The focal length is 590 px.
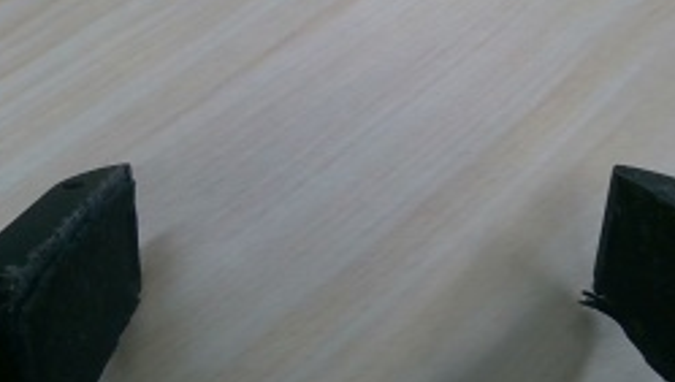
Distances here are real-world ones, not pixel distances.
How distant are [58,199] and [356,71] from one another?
0.072 metres

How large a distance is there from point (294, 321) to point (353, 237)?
20mm

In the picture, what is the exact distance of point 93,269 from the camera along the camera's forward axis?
0.250ft

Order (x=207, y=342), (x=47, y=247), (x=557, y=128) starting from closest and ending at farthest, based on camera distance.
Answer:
1. (x=47, y=247)
2. (x=207, y=342)
3. (x=557, y=128)

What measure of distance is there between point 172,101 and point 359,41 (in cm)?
4.4

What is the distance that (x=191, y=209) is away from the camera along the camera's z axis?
0.114 meters

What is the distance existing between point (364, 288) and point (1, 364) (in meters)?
0.063

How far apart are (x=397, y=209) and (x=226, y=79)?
4.6cm

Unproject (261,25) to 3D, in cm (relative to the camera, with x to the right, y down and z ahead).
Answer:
(-1.7, -3.8, 13.3)

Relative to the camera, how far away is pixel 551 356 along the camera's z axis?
0.108 m

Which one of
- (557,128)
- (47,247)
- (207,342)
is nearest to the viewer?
(47,247)

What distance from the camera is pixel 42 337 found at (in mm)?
64

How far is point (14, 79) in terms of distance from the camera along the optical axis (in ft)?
0.403

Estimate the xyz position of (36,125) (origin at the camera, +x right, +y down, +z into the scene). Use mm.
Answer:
(-62, -13, 119)

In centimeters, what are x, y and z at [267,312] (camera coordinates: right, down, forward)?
(-1.3, 2.2, 10.8)

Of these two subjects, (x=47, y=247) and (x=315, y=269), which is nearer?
(x=47, y=247)

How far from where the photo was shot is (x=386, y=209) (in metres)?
0.117

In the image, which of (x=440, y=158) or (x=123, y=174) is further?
(x=440, y=158)

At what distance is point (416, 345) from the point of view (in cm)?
10.7

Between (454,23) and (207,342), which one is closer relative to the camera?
(207,342)

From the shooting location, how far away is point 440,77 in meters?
0.130

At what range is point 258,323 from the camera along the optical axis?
4.21 inches

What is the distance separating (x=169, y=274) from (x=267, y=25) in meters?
0.060
